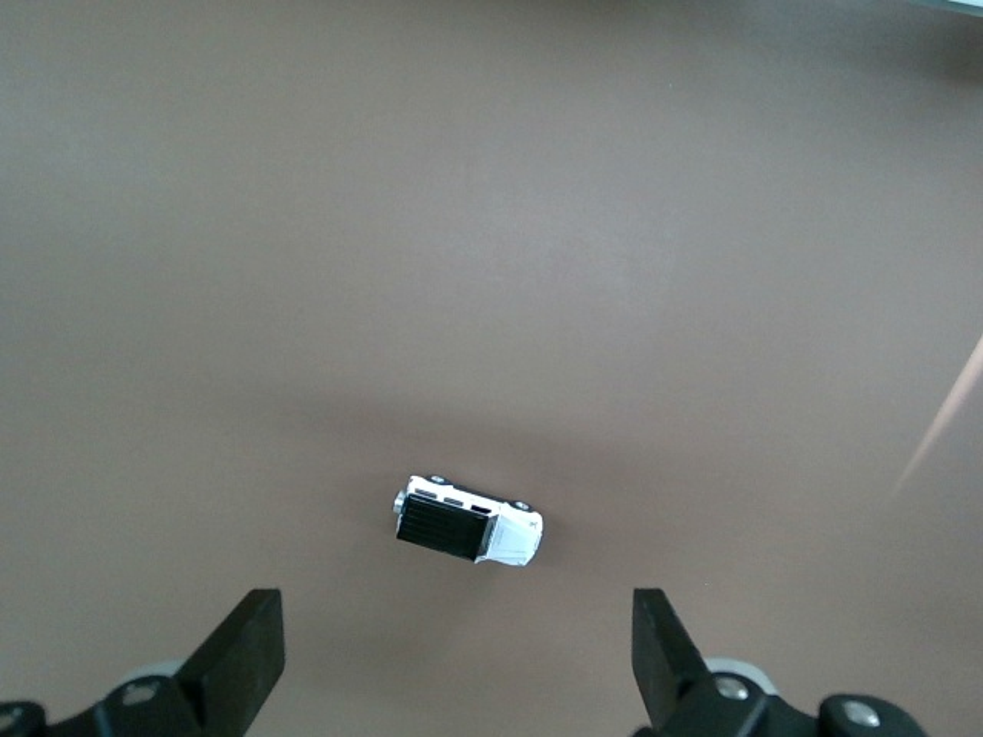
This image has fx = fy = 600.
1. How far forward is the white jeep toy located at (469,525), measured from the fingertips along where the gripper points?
About 13.2 in.
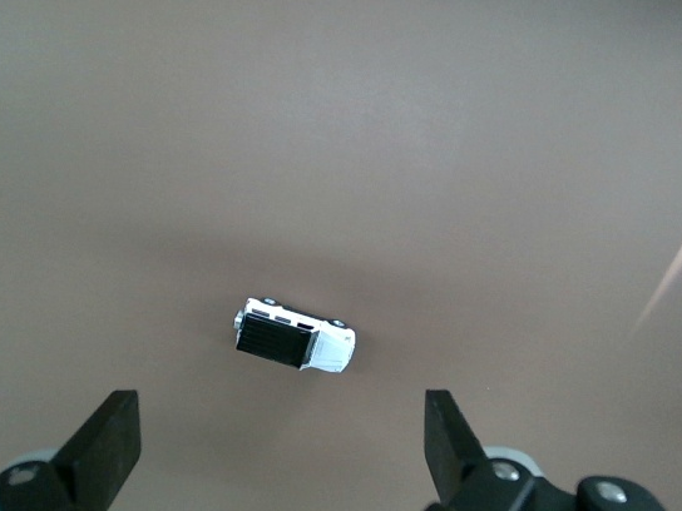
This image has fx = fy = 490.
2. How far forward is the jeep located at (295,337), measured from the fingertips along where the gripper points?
About 13.1 in.
